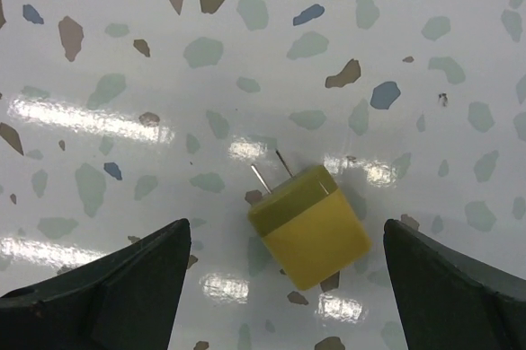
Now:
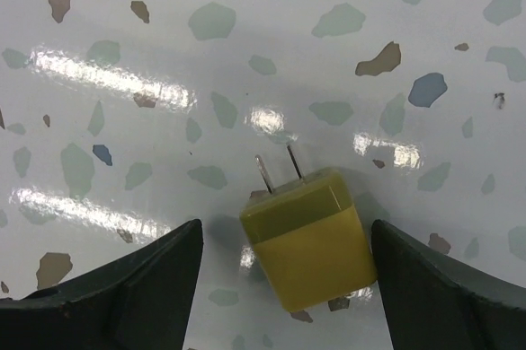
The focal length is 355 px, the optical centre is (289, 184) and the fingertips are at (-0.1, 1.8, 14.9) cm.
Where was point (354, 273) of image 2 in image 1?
[349, 247]
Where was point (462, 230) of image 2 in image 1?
[427, 209]
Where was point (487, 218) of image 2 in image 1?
[446, 197]
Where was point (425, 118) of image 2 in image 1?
[386, 118]
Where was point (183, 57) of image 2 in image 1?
[180, 83]
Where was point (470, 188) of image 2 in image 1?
[429, 173]
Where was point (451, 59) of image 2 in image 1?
[401, 69]
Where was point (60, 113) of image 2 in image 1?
[74, 138]
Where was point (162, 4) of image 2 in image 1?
[160, 41]
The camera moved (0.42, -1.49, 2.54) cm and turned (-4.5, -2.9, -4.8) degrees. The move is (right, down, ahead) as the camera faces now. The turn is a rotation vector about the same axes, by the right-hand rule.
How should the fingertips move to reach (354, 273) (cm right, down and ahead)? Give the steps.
Match in image 1: (349, 247)
Lens distortion: small
With the camera's turn undone = (349, 247) rotated by (4.5, 2.9, 4.8) degrees = (363, 225)
Disparity in y = 225 - 273 = -48 px
Pixels from centre = 225 - 184 = 41 px
Depth = (focal length * move down - pixels from centre * move ahead) / disparity = (355 * (-1.49) - 41 * 2.54) / (-48) = (-528.95 - 104.14) / (-48) = -633.09 / (-48) = 13.2 cm
Right of the camera = (x - centre x) * depth / focal length = (354 - 289) * 13.2 / 355 = 2.4 cm
Down from the camera = (y - centre y) * depth / focal length = (273 - 184) * 13.2 / 355 = 3.3 cm
Offset = (right, down, depth) - fingertips = (2.4, 3.3, 13.2) - (-0.1, 1.8, 14.9) = (2.5, 1.5, -1.7) cm
If I closed now, would that point be between the fingertips? maybe
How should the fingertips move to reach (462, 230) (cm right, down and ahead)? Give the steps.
Match in image 1: (427, 209)
Lens distortion: small
With the camera's turn undone = (427, 209) rotated by (4.5, 2.9, 4.8) degrees = (446, 194)
Disparity in y = 194 - 230 = -36 px
Pixels from centre = 194 - 184 = 10 px
Depth = (focal length * move down - pixels from centre * move ahead) / disparity = (355 * (-1.49) - 10 * 2.54) / (-36) = (-528.95 - 25.4) / (-36) = -554.35 / (-36) = 15.4 cm
Right of the camera = (x - centre x) * depth / focal length = (462 - 289) * 15.4 / 355 = 7.5 cm
Down from the camera = (y - centre y) * depth / focal length = (230 - 184) * 15.4 / 355 = 2.0 cm
Offset = (right, down, depth) - fingertips = (7.5, 2.0, 15.4) - (-0.1, 1.8, 14.9) = (7.6, 0.2, 0.5) cm
If I closed now, would that point be between the fingertips? no
